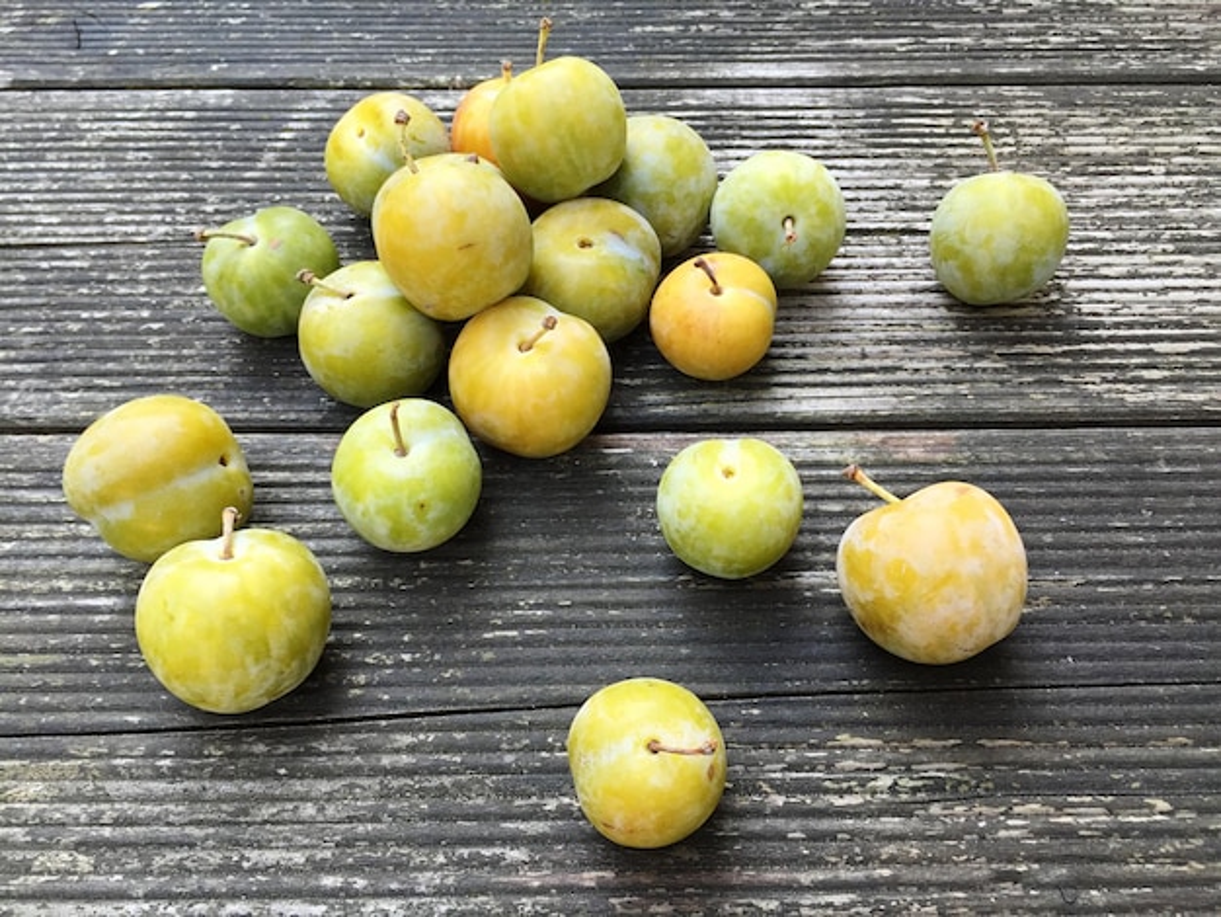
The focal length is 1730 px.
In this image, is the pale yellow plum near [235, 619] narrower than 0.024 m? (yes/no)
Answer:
No
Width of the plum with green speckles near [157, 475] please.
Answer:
~0.042 m
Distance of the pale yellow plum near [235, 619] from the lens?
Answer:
~0.368 m
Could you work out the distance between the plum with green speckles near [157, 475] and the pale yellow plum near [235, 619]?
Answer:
~0.046 m
